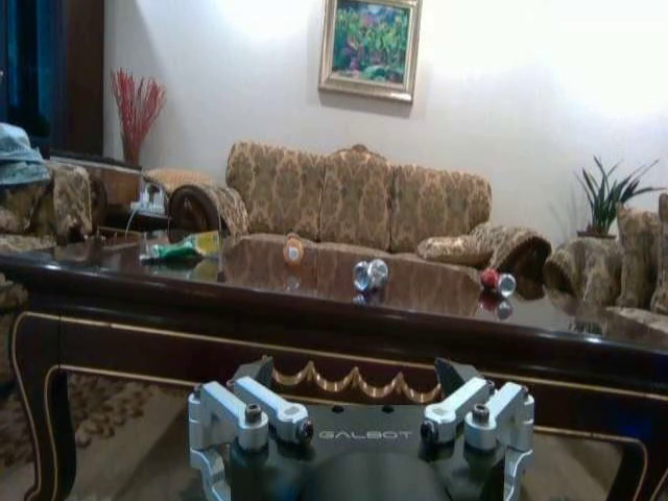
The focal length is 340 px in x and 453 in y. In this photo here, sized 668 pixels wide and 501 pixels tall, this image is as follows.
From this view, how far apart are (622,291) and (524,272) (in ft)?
1.527

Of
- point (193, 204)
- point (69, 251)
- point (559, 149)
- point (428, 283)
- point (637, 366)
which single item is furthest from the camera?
point (559, 149)

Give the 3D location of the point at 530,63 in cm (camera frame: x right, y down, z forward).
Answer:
(158.4, -118.6, 276.1)

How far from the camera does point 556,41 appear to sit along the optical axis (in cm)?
273.9

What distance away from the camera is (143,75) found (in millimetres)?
2772

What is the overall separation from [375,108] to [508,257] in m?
1.443

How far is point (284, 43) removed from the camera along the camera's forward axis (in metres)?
2.767

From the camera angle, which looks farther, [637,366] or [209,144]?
[209,144]

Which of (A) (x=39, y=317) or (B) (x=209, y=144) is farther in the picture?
(B) (x=209, y=144)

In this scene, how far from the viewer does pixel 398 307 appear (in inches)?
31.12

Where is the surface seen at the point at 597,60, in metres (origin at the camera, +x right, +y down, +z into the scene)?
(2.119, -1.197, 2.744)

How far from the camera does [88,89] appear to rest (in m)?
2.602

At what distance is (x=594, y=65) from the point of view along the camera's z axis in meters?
2.748

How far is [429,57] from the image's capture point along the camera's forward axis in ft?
9.088

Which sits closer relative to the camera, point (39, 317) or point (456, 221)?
point (39, 317)

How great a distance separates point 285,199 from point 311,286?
174.7cm

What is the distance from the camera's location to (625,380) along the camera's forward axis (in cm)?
80.4

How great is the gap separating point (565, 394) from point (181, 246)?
1.027 m

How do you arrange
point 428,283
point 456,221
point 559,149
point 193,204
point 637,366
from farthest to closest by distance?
point 559,149 > point 456,221 > point 193,204 > point 428,283 > point 637,366

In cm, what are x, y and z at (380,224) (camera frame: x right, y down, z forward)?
(32.0, -17.4, 254.4)

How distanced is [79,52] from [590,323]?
330.0cm

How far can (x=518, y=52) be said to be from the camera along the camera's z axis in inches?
108.45

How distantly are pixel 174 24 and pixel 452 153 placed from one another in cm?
242.4
